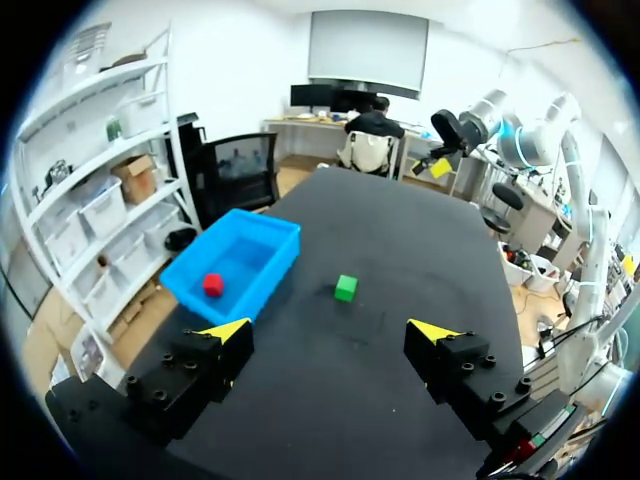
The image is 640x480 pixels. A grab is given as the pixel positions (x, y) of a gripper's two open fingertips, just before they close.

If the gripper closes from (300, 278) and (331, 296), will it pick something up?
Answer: No

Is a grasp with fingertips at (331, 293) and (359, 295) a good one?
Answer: Yes

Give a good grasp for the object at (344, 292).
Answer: [[331, 287], [359, 295]]

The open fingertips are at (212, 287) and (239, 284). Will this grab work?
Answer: No

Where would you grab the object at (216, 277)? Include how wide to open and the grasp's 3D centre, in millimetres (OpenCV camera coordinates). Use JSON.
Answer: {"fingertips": [[200, 288], [231, 291]], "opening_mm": 64, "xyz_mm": [-204, 82, 335]}

